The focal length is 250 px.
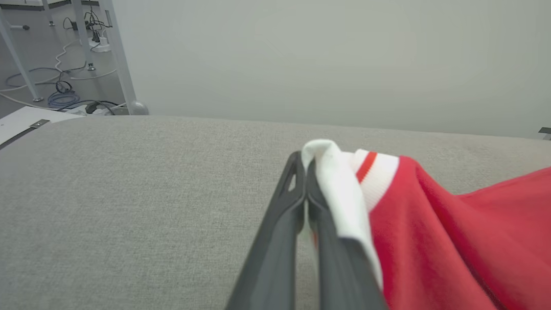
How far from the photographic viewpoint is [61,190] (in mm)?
269

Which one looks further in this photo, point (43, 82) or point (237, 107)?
point (43, 82)

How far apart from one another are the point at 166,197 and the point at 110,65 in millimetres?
1536

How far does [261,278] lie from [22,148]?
0.43 m

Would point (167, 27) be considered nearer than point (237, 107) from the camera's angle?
Yes

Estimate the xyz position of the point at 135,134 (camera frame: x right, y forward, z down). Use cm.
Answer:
(-19.3, 35.5, -2.9)

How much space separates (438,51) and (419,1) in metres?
0.13

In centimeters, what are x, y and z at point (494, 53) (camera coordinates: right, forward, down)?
(51.1, 51.5, -23.6)

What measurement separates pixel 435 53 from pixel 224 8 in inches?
18.70

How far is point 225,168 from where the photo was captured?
11.86 inches

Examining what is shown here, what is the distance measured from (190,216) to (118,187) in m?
0.09

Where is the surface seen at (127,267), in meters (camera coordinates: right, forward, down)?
(-0.119, 0.209, 0.090)

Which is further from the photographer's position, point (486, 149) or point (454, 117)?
point (454, 117)

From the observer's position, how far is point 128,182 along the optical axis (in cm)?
27.9

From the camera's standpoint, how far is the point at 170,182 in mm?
281

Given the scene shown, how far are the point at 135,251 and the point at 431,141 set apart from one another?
0.43 m

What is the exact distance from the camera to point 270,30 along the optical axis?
0.52 metres

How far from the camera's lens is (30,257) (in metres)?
0.21

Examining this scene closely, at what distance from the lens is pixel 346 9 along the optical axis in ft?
1.57

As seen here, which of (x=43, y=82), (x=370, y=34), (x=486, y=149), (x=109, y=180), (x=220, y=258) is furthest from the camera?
(x=43, y=82)

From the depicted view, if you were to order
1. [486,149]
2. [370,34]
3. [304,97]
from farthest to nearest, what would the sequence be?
[304,97] → [370,34] → [486,149]

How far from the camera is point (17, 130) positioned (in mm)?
647

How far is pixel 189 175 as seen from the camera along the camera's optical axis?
28.9 centimetres
